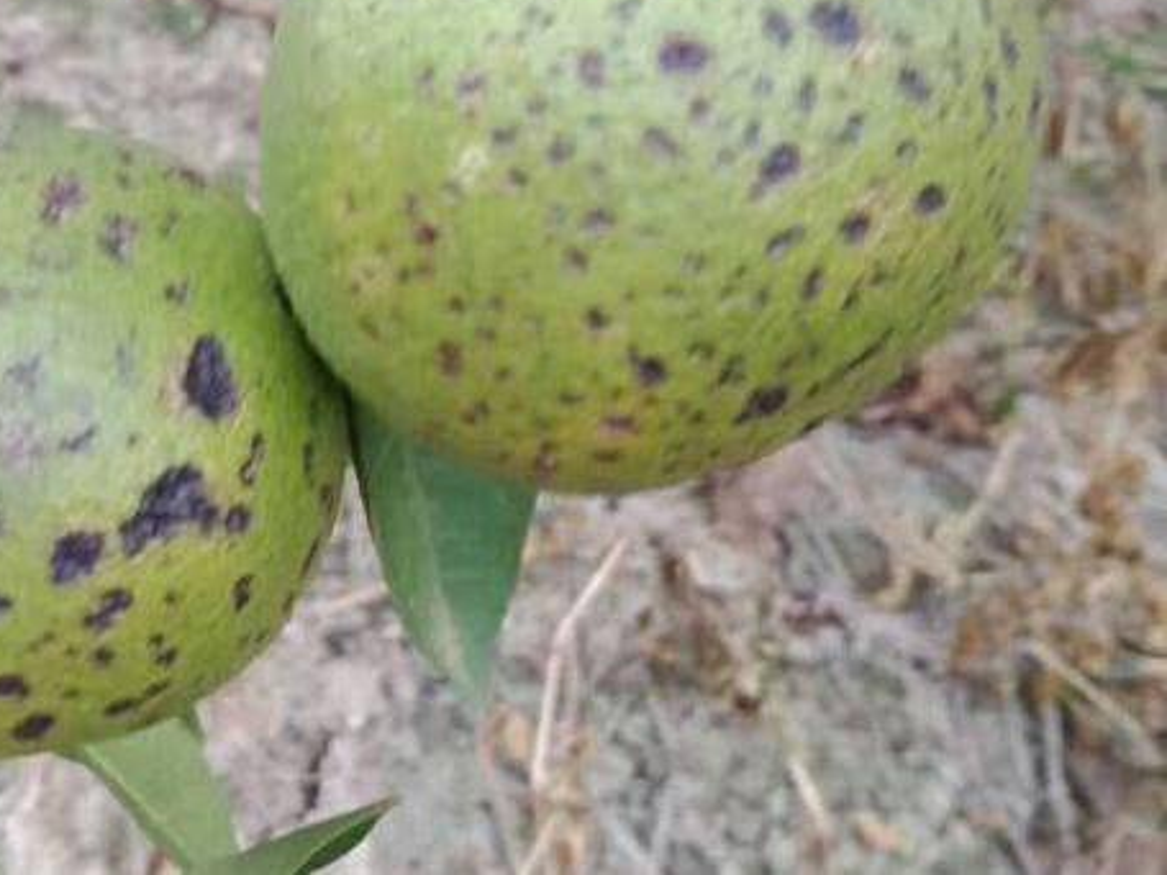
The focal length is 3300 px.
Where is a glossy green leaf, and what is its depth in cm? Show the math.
Position in the image: (442, 550)
Edges: (355, 404), (483, 704)
Span in pixels = sqrt((483 - 355)**2 + (704 - 404)**2) = 326 px
True span ~ 3.3 cm
Depth = focal length * true span / span in pixels = 3300 * 3.3 / 326 = 33.4 cm
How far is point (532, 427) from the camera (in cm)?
28.7
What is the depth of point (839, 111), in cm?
27.7
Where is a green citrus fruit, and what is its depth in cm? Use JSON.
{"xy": [650, 124], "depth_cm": 27.6}
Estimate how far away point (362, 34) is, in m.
0.29
